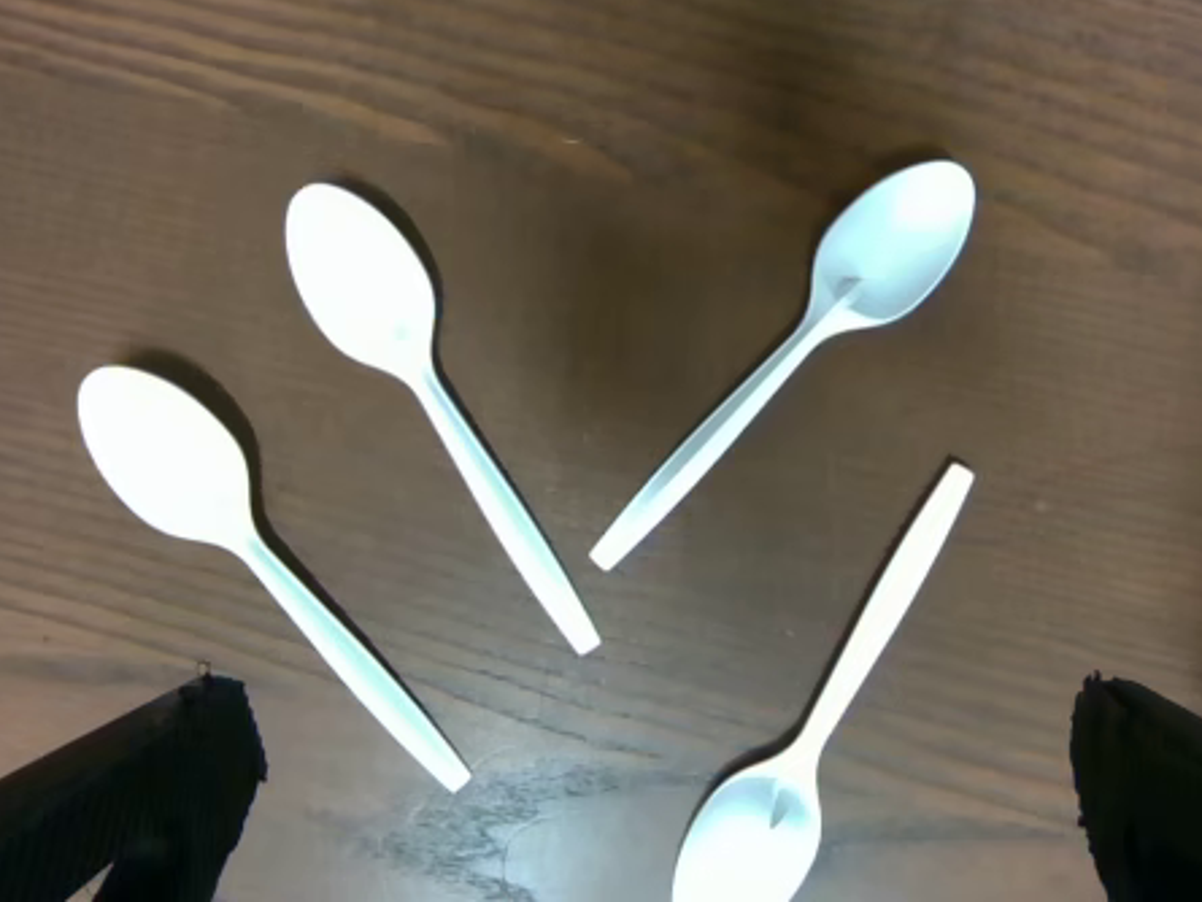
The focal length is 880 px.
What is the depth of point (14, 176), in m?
0.289
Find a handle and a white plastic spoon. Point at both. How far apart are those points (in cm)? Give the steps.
Handle: at (363, 673), depth ≈ 27.1 cm
White plastic spoon: at (363, 282), depth ≈ 27.4 cm
Difference in the image plane ≈ 12.2 cm
Depth difference = 27.4 - 27.1 = 0.3 cm
Straight-line distance = √(difference in the image plane² + depth difference²) = √(12.2² + 0.3²) = 12.2 cm
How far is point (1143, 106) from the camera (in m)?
0.295
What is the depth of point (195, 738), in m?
0.085
